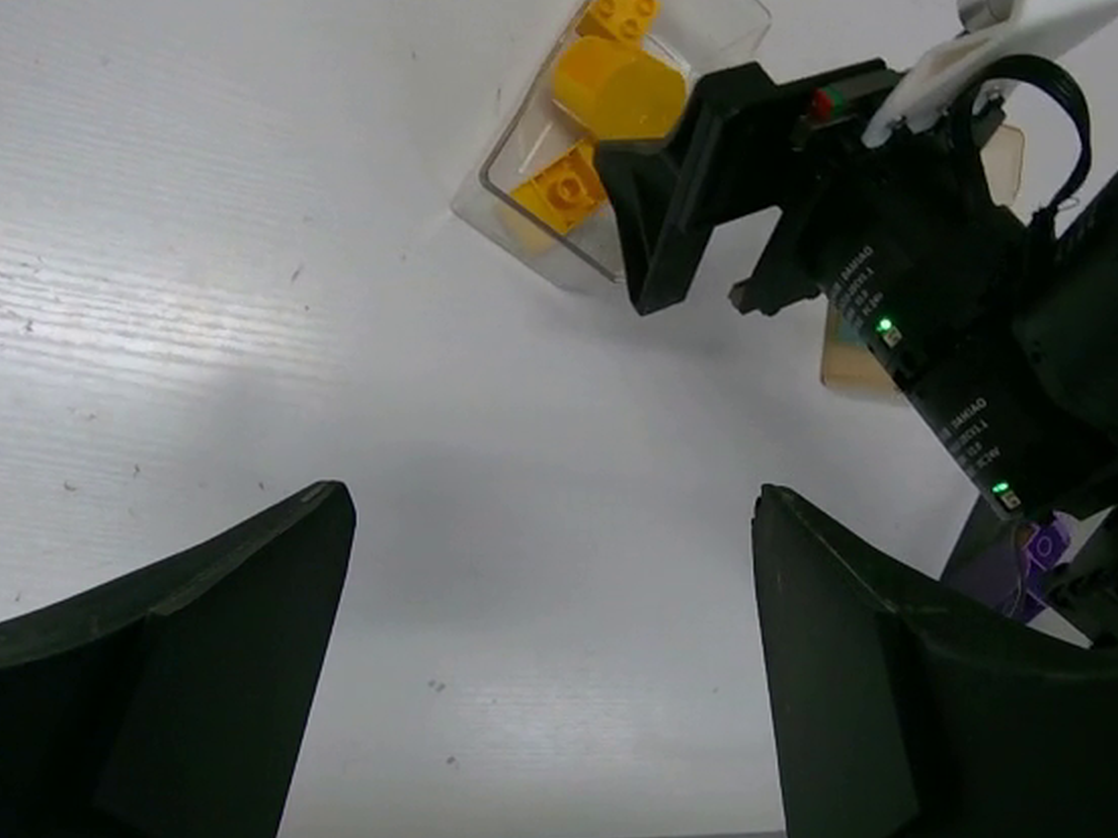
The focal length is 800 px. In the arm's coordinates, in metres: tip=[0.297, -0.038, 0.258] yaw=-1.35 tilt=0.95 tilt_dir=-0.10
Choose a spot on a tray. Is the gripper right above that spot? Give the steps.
Tray: pixel (511, 221)
Going straight down, the gripper lands at: (347, 449)
Gap right in the image ≈ 0.075 m
Gap up in the image ≈ 0.112 m
Image right, in the arm's axes = (cos(yaw), sin(yaw)) = (cos(-1.35), sin(-1.35)) = (0.219, -0.976)
Image up, in the arm's axes = (-sin(yaw), cos(yaw)) = (0.976, 0.219)
Move = gap right × image right + gap up × image up = 0.075 × (0.219, -0.976) + 0.112 × (0.976, 0.219) = (0.126, -0.049) m
New position = tip + move = (0.297, -0.038) + (0.126, -0.049) = (0.423, -0.087) m
Distance to move = √(0.126² + (-0.049)²) = 0.135 m
Lined up (within 0.02 m)? 0.135 ≥ 0.02, so no
